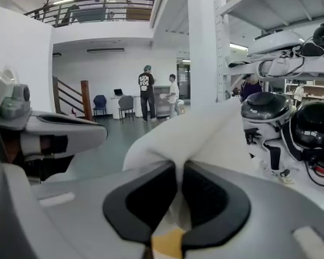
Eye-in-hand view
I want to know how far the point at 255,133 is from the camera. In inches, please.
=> About 18.2in
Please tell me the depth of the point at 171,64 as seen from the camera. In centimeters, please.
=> About 383.2cm
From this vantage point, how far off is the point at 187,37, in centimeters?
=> About 265.3cm
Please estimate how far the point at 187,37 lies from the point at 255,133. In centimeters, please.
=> About 346.5cm
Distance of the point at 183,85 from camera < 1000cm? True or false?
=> True
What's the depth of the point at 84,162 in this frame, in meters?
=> About 1.716m
